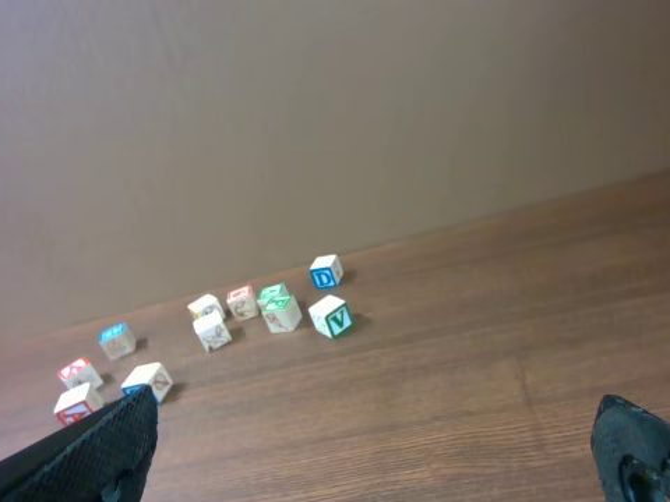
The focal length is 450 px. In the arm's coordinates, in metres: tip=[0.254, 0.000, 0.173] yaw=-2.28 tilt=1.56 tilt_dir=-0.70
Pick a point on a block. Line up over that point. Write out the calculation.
Block: at (148, 375)
Spot straight below the gripper: below the picture
Offset right in the picture ~ -0.276 m
Offset up in the picture ~ 0.271 m
Picture right, in the arm's axes = (cos(yaw), sin(yaw)) = (cos(-2.28), sin(-2.28)) = (-0.651, -0.759)
Picture up, in the arm's axes = (-sin(yaw), cos(yaw)) = (0.759, -0.651)
Move = offset right * picture right + offset up * picture up = -0.276 * (-0.651, -0.759) + 0.271 * (0.759, -0.651) = (0.385, 0.033) m
Target = tip + move = (0.254, 0.000) + (0.385, 0.033) = (0.639, 0.033) m
Distance to move = sqrt(0.385**2 + 0.033**2) = 0.386 m
Lined up before the move (within 0.02 m)? 0.386 >= 0.02, so no
